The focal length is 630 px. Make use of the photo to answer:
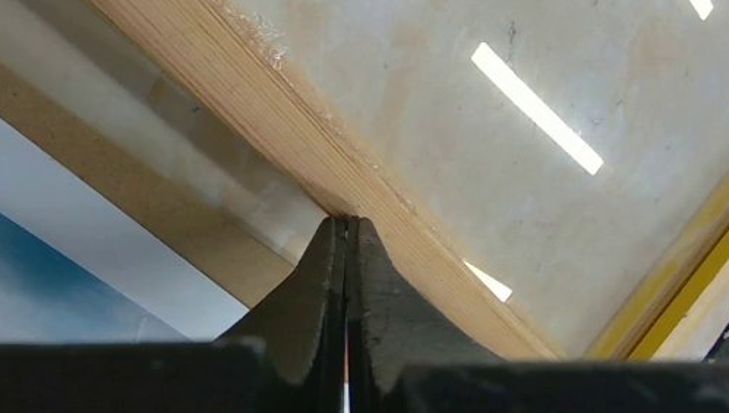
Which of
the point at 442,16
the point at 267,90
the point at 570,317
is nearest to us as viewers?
the point at 267,90

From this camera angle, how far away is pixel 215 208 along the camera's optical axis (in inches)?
6.11

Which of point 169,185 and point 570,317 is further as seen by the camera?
point 570,317

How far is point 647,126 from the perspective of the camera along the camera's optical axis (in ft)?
0.74

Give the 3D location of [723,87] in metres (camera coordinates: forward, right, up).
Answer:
(0.243, 0.138, 0.046)

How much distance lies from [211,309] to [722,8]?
20.3 centimetres

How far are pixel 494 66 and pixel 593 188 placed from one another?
71 mm

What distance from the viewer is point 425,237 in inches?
7.20

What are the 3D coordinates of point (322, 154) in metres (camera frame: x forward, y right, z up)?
(0.152, -0.010, 0.013)

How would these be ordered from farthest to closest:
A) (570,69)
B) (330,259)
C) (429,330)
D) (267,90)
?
(570,69), (267,90), (330,259), (429,330)

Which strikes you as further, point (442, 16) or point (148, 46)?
point (442, 16)

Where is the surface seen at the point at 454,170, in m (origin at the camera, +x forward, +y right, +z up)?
(0.186, 0.026, 0.011)

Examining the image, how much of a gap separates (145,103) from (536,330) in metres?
0.17

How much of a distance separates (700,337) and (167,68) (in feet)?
0.89

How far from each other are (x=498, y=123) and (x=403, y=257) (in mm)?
49

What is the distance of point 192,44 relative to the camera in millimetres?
127

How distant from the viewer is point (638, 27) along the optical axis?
0.20 m

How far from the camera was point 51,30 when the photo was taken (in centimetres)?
12.1

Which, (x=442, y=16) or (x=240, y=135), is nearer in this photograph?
(x=240, y=135)

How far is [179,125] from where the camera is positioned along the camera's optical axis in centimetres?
14.2

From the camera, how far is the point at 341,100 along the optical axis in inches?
6.19

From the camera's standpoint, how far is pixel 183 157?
145 millimetres

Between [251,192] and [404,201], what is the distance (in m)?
0.04
